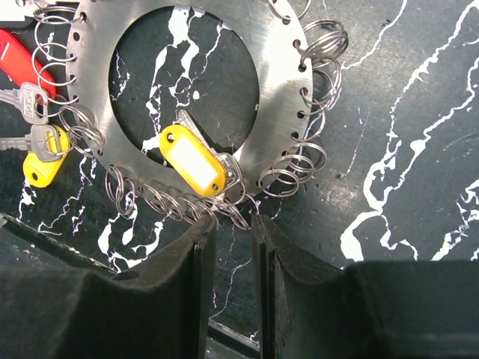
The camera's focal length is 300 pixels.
<question>Is the red key located at [16, 57] to the left or right of the orange-yellow key located at [193, 161] in the image?</question>
<answer>left</answer>
<question>To reach the red key located at [16, 57], which vertical direction in the picture must the orange-yellow key located at [193, 161] travel?</question>
<answer>up</answer>
